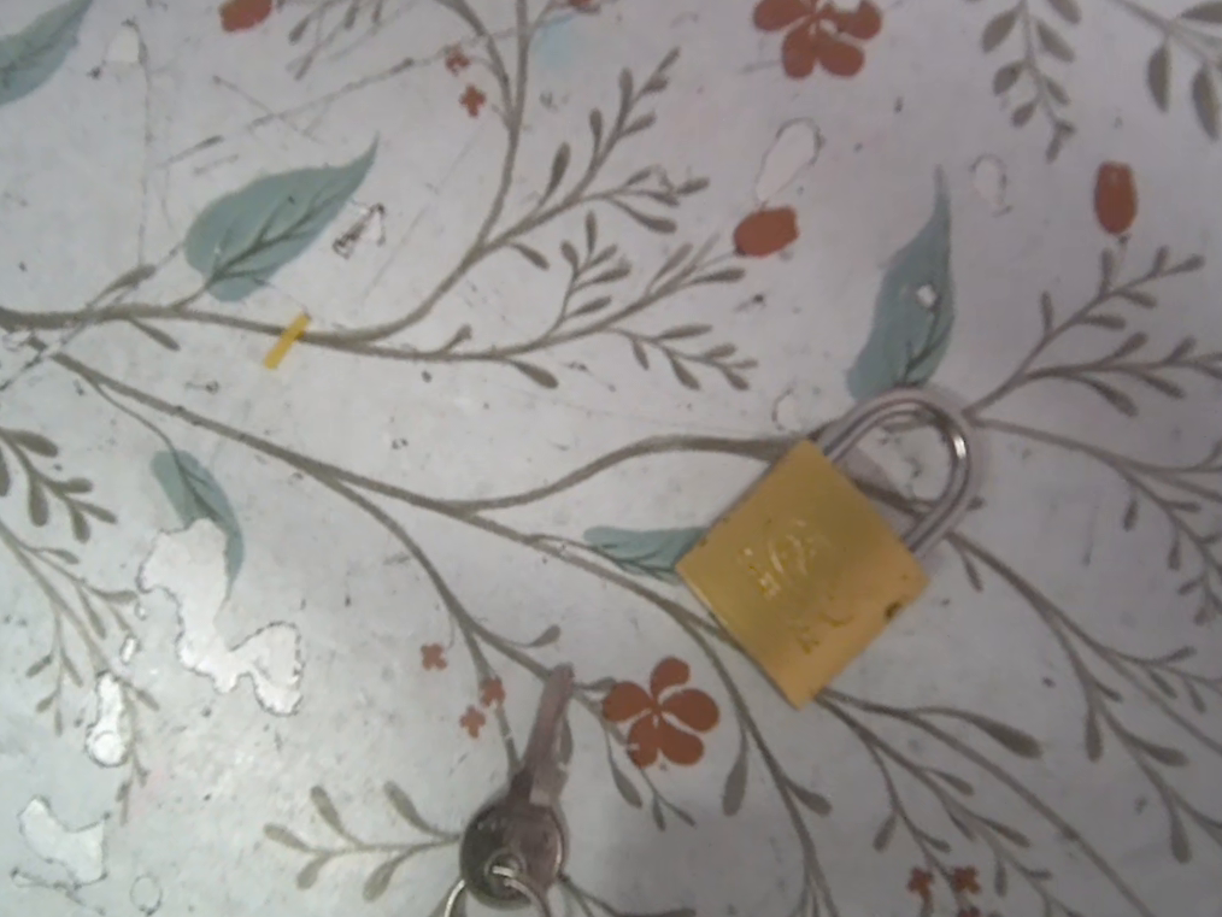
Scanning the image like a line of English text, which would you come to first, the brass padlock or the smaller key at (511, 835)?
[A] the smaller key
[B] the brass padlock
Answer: [A] the smaller key
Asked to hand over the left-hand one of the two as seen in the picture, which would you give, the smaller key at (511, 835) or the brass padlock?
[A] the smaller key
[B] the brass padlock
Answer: [A] the smaller key
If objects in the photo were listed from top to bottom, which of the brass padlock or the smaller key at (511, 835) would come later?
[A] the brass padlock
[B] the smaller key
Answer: [B] the smaller key
